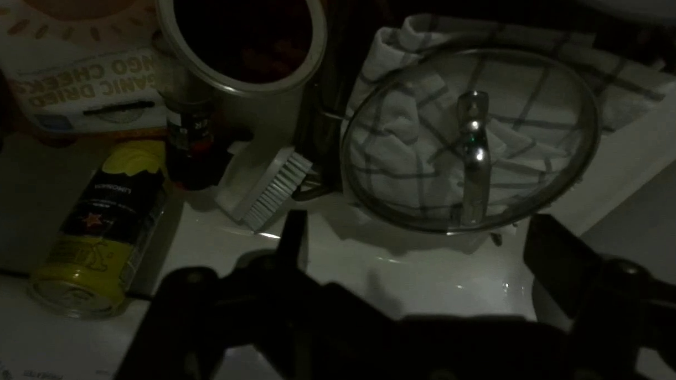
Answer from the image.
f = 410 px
Question: How far into the scene is point <279, 179>, counting from the camera?
Answer: Roughly 32.4cm.

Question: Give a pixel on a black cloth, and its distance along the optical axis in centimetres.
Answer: I can't tell, because I don't see any black cloth.

Question: Do you have the bunched white cloth in sight?
Answer: yes

Question: I want to know how far point <491, 117> is from the camera.
Answer: It's 25.3cm away.

